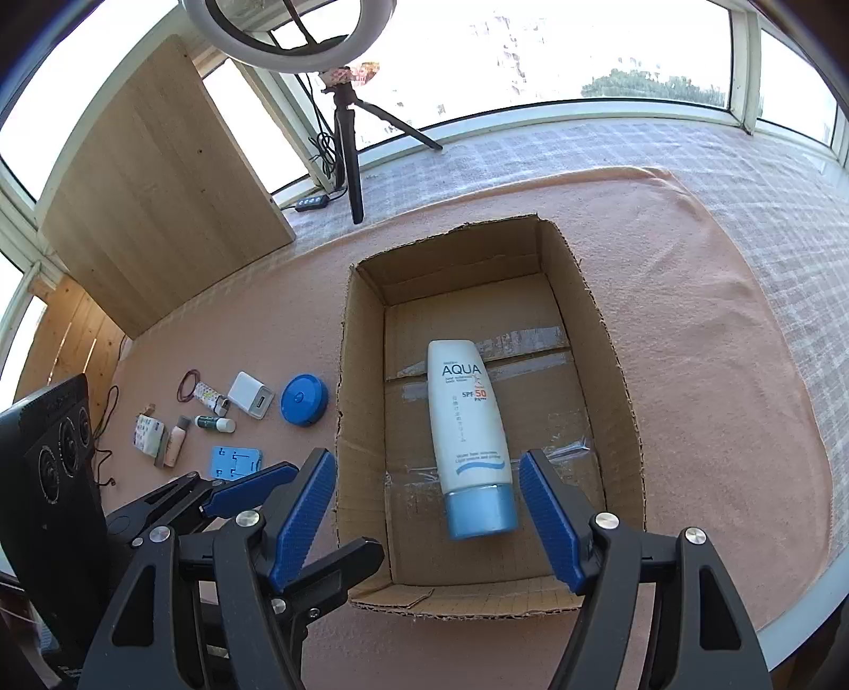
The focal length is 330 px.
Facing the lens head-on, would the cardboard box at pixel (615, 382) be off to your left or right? left
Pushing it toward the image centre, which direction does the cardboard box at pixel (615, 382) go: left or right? left
